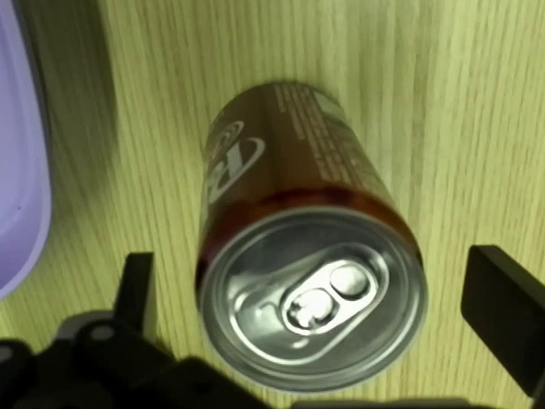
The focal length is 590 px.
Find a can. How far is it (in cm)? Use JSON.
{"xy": [311, 287], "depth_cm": 14.0}
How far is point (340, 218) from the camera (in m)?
0.133
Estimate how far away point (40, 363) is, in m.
0.110
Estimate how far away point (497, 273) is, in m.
0.143
